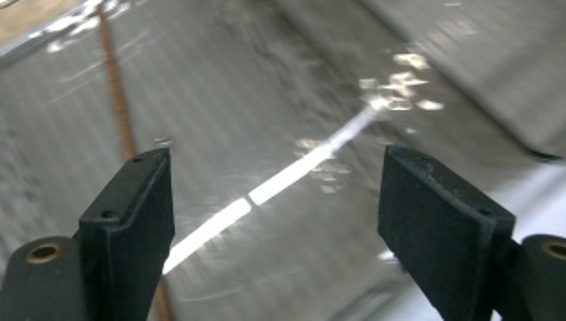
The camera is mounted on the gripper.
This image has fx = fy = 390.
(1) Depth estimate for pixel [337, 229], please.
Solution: 21.2cm
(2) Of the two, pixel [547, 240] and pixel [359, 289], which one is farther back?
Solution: pixel [359, 289]
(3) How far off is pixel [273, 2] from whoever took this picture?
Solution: 17.3cm
